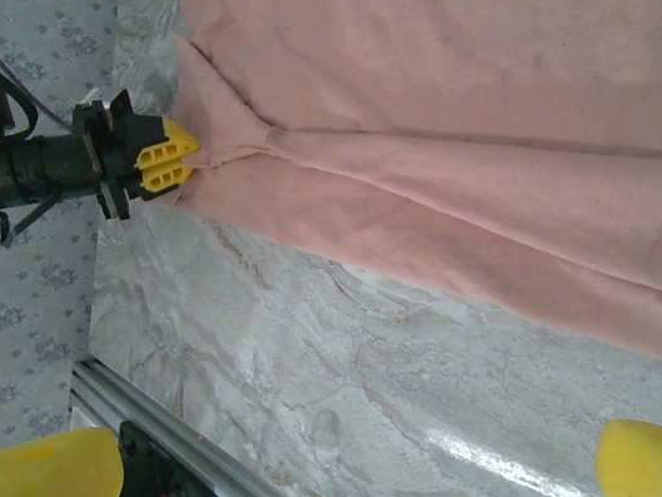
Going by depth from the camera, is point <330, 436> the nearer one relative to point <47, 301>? Yep.
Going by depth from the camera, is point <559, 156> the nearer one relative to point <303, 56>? Yep.
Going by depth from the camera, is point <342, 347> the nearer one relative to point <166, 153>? Yep.
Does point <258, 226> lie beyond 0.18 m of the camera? Yep.
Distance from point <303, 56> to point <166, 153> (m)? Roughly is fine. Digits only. 0.15
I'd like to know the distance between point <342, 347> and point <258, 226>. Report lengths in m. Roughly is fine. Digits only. 0.13
